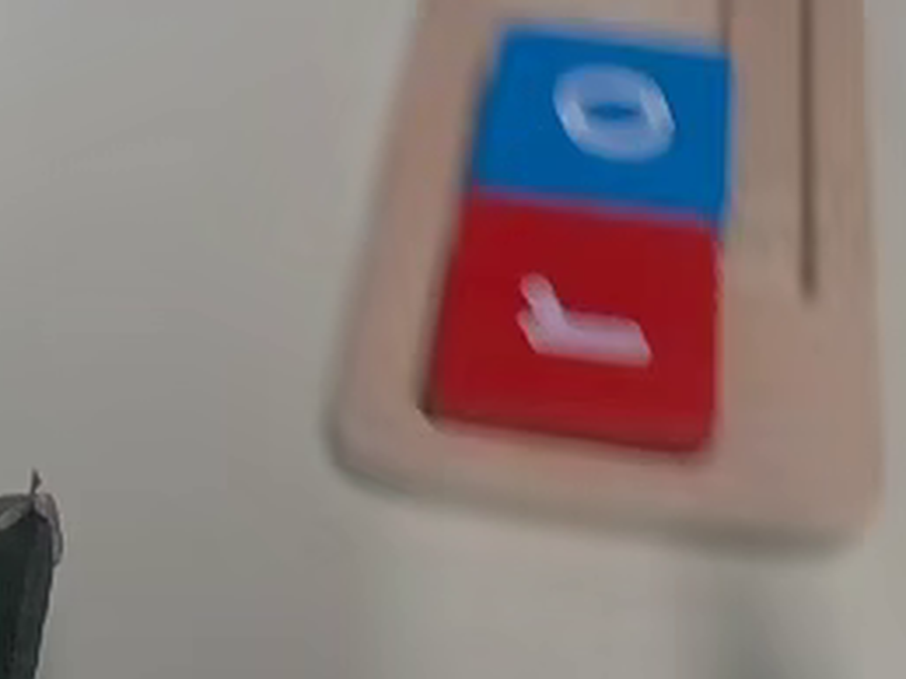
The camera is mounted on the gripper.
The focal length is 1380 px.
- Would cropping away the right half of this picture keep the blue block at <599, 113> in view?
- no
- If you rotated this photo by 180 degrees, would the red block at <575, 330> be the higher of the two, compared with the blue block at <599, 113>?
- yes
